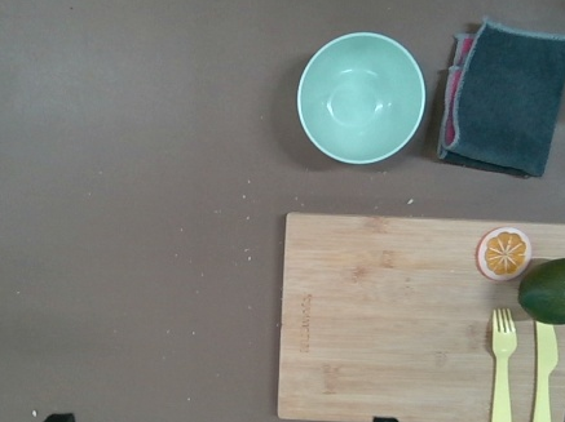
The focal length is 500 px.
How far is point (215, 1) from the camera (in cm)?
50.4
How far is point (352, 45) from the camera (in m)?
0.47
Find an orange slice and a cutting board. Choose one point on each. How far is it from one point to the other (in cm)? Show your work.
Orange slice: at (504, 252), depth ≈ 52.3 cm
Cutting board: at (389, 302), depth ≈ 54.1 cm
Offset in the image plane ≈ 12.9 cm
Depth offset = 54.1 − 52.3 = 1.8 cm
Distance = √(offset in the image plane² + depth offset²) = √(12.9² + 1.8²) = 13.0 cm
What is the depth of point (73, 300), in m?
0.57
